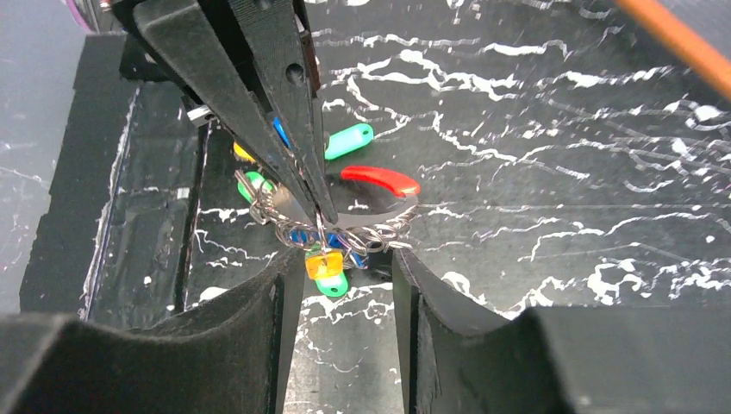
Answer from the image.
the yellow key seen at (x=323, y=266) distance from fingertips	2.8 inches
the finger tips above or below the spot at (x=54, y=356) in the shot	above
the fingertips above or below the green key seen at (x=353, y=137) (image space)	below
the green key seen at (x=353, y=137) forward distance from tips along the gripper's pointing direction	6.5 inches
